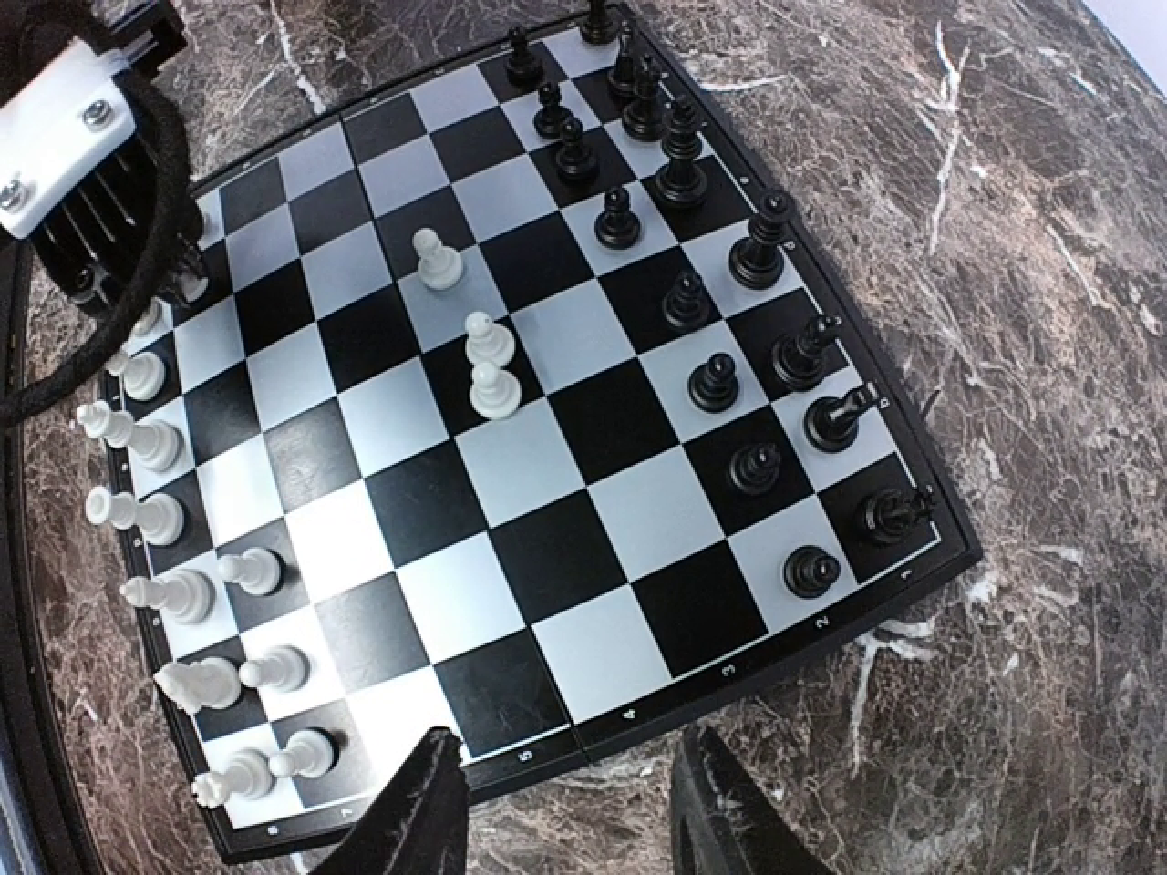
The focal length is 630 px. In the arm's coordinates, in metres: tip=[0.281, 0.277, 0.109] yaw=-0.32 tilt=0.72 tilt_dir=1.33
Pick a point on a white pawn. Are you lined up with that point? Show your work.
White pawn: at (440, 263)
Going straight down, the gripper lands at: (589, 693)
Offset right in the picture ≈ -0.048 m
Offset up in the picture ≈ 0.137 m
Picture right, in the arm's axes = (cos(yaw), sin(yaw)) = (cos(-0.32), sin(-0.32)) = (0.949, -0.315)
Picture up, in the arm's axes = (-sin(yaw), cos(yaw)) = (0.315, 0.949)
Move = offset right · picture right + offset up · picture up = -0.048 · (0.949, -0.315) + 0.137 · (0.315, 0.949) = (-0.002, 0.145) m
Target = tip + move = (0.281, 0.277) + (-0.002, 0.145) = (0.279, 0.422) m
Length of the move = √((-0.002)² + 0.145²) = 0.145 m
Lined up (within 0.02 m)? 0.145 ≥ 0.02, so no
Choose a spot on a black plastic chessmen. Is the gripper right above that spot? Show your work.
Black plastic chessmen: at (799, 354)
Going straight down, the gripper lands at: (589, 693)
Offset right in the picture ≈ 0.065 m
Offset up in the picture ≈ 0.099 m
Picture right, in the arm's axes = (cos(yaw), sin(yaw)) = (cos(-0.32), sin(-0.32)) = (0.949, -0.315)
Picture up, in the arm's axes = (-sin(yaw), cos(yaw)) = (0.315, 0.949)
Move = offset right · picture right + offset up · picture up = 0.065 · (0.949, -0.315) + 0.099 · (0.315, 0.949) = (0.093, 0.073) m
Target = tip + move = (0.281, 0.277) + (0.093, 0.073) = (0.374, 0.350) m
Length of the move = √(0.093² + 0.073²) = 0.118 m
Lined up (within 0.02 m)? 0.118 ≥ 0.02, so no
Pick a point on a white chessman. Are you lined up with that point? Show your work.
White chessman: at (159, 518)
Going straight down, the gripper lands at: (589, 693)
Offset right in the picture ≈ -0.150 m
Offset up in the picture ≈ 0.048 m
Picture right, in the arm's axes = (cos(yaw), sin(yaw)) = (cos(-0.32), sin(-0.32)) = (0.949, -0.315)
Picture up, in the arm's axes = (-sin(yaw), cos(yaw)) = (0.315, 0.949)
Move = offset right · picture right + offset up · picture up = -0.150 · (0.949, -0.315) + 0.048 · (0.315, 0.949) = (-0.127, 0.093) m
Target = tip + move = (0.281, 0.277) + (-0.127, 0.093) = (0.154, 0.370) m
Length of the move = √((-0.127)² + 0.093²) = 0.157 m
Lined up (within 0.02 m)? 0.157 ≥ 0.02, so no
